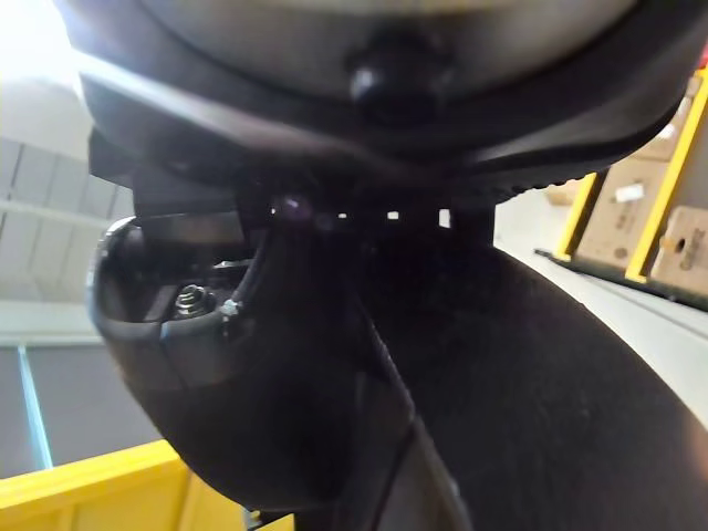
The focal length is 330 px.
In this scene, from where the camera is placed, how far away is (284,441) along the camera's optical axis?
65mm

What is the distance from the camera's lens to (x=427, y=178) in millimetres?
62

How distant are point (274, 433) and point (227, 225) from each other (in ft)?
0.139

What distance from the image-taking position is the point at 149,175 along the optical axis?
66mm

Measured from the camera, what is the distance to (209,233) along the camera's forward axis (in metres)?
0.070

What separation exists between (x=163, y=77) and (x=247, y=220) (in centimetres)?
2.7

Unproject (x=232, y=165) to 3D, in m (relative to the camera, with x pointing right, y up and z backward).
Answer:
(-0.024, 0.020, -0.063)

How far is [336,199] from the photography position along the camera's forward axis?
66 millimetres

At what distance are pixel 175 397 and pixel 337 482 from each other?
0.034 m

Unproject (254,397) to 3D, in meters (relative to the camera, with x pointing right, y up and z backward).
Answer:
(-0.019, -0.023, -0.061)

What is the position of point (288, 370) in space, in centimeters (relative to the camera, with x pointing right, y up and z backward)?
(-1.4, -1.9, -6.3)

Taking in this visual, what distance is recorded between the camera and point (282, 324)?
6.3 cm

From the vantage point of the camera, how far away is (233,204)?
7.0 centimetres

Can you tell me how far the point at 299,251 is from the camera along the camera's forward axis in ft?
0.217

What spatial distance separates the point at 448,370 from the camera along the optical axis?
5.6 centimetres

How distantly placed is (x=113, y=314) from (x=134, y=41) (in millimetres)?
44

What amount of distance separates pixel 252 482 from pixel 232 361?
32mm
